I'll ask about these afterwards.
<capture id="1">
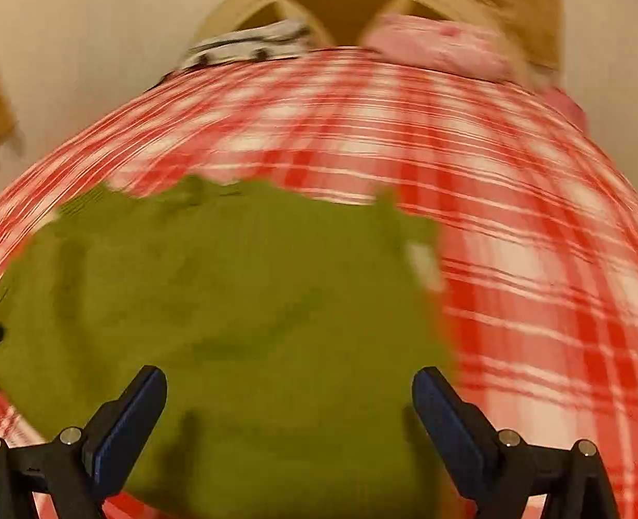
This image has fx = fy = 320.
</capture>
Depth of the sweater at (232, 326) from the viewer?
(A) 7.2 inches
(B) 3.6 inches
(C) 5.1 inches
A
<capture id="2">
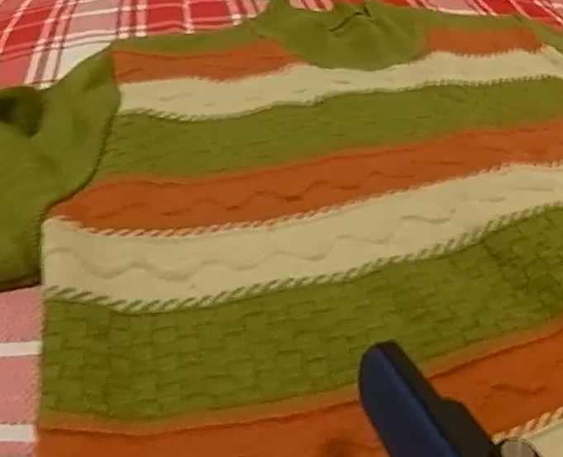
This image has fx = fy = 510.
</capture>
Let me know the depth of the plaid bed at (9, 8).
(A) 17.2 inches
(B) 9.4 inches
A
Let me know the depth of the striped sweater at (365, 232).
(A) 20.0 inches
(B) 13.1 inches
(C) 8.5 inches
C
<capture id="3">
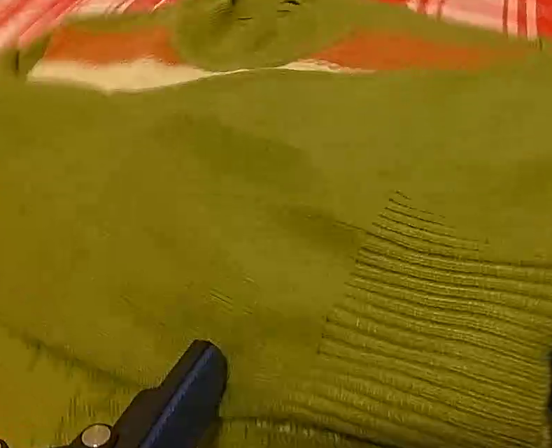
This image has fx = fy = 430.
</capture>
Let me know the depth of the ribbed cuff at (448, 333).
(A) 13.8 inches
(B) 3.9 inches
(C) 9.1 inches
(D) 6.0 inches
B
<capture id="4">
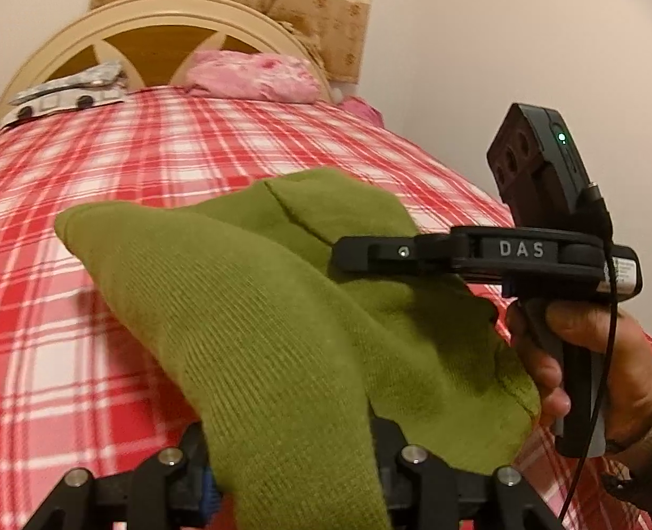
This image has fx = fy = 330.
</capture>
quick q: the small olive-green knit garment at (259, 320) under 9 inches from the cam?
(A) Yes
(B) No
A
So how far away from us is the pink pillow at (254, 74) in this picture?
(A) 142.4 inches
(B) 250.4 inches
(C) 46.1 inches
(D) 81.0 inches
C
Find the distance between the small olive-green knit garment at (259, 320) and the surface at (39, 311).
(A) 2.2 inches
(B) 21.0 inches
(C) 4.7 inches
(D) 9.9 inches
D
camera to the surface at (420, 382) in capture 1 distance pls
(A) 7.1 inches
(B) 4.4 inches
B
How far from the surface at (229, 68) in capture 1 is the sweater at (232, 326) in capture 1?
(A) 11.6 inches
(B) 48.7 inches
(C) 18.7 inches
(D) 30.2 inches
B
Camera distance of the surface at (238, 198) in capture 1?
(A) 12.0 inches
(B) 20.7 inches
A
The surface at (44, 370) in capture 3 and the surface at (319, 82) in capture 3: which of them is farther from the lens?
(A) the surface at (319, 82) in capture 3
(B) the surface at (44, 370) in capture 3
A
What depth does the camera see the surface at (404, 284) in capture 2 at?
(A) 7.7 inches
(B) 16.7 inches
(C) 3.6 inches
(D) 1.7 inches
A
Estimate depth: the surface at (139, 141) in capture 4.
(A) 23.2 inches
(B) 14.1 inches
A
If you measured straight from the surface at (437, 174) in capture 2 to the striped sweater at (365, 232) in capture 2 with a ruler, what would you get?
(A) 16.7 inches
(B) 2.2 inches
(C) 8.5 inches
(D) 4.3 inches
B
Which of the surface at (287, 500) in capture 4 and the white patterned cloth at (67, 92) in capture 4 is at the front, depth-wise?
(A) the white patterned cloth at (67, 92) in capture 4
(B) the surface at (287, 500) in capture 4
B
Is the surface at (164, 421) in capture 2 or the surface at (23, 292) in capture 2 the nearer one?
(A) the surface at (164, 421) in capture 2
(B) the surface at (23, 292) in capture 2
A
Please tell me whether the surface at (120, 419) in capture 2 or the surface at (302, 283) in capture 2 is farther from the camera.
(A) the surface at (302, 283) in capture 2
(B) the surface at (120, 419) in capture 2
A
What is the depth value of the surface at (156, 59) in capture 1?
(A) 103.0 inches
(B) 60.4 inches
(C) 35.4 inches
B
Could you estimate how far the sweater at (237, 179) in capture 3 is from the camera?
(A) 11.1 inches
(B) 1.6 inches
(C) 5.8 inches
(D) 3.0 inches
C
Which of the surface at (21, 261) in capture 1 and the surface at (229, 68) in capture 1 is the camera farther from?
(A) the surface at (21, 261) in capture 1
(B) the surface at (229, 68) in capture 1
B
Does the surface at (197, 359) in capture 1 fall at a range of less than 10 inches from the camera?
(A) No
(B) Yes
B
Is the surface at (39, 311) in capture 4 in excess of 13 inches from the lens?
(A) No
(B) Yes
A
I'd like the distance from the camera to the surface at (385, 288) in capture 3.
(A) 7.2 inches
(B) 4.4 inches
B
